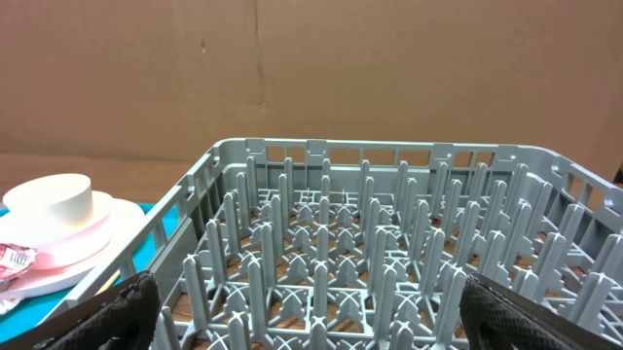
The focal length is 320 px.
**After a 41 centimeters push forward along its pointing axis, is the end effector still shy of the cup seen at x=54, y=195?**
no

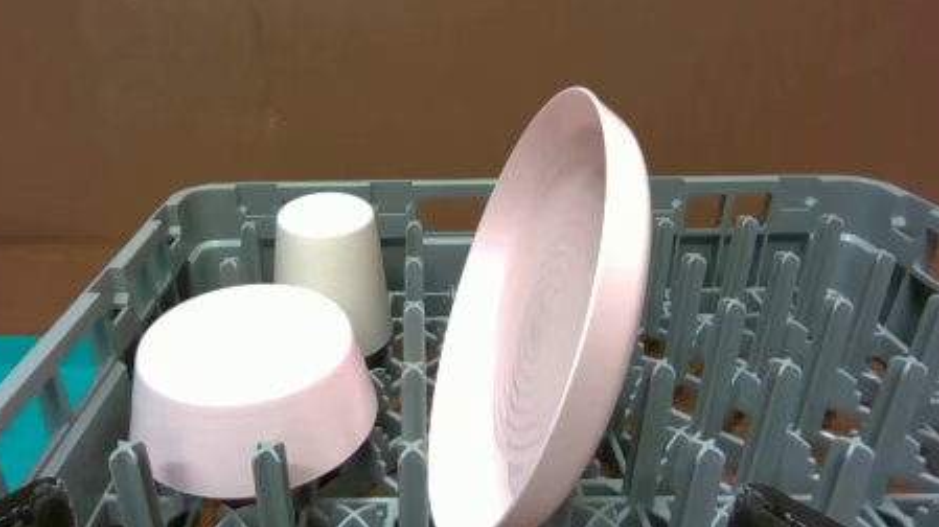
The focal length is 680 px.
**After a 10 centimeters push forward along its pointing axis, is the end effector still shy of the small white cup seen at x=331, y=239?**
yes

